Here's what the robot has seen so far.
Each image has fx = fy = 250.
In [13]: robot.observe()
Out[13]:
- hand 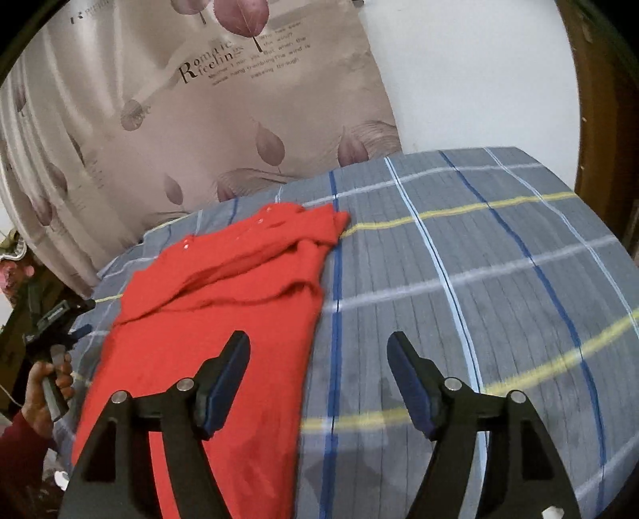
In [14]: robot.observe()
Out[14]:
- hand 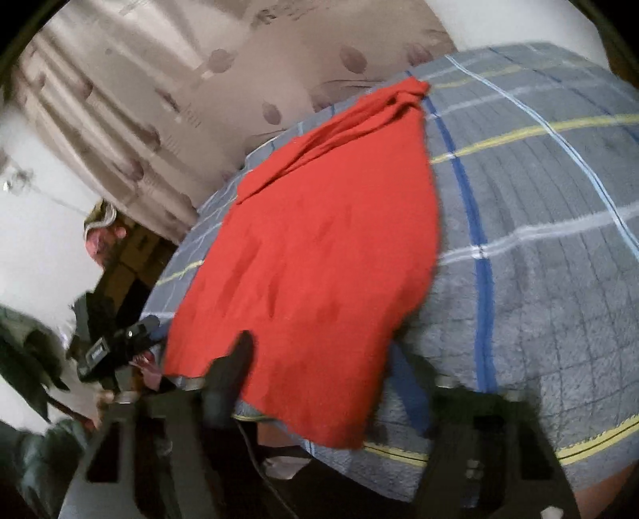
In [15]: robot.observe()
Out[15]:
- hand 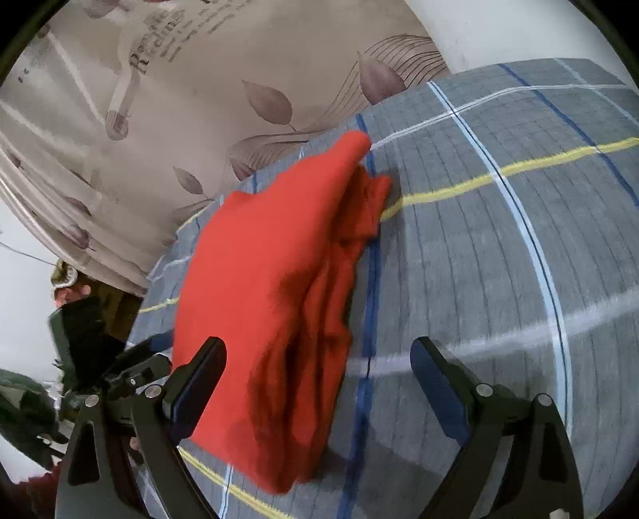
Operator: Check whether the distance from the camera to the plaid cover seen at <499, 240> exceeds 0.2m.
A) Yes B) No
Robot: B
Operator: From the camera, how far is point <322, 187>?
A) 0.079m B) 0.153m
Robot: B
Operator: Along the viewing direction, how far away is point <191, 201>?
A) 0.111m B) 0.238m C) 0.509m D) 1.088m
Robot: C
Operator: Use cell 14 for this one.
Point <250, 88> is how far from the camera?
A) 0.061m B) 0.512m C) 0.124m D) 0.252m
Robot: B
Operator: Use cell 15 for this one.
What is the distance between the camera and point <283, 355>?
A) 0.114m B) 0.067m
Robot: A
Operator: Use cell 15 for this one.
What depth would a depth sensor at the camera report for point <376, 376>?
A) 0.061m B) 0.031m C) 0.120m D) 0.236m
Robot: C
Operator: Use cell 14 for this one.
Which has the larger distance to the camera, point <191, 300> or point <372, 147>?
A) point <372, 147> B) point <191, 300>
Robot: B
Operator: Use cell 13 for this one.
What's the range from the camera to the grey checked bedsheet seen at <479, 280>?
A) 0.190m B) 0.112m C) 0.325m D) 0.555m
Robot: A
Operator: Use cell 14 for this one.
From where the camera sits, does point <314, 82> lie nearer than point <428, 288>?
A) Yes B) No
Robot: B
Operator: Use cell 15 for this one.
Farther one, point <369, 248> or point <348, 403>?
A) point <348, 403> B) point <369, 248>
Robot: B
